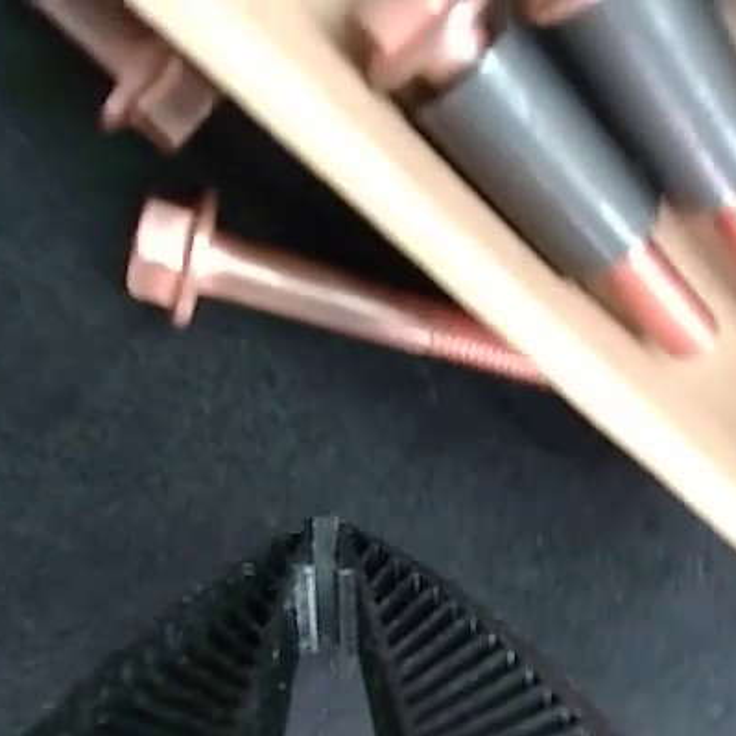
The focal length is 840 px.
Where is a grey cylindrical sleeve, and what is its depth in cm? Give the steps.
Position in the image: (511, 124)
Opposite edges: (495, 205), (592, 118)
Size in the image = √((592 − 495)² + (205 − 118)²) = 130 px
Actual size ≈ 1.8 cm
Depth = focal length × actual size ÷ size in the image = 840 × 1.8 ÷ 130 = 11.6 cm
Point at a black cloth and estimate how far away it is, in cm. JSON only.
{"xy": [56, 462], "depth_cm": 15.0}
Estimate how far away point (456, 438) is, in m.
0.146
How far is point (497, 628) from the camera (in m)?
0.106
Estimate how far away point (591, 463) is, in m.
0.148
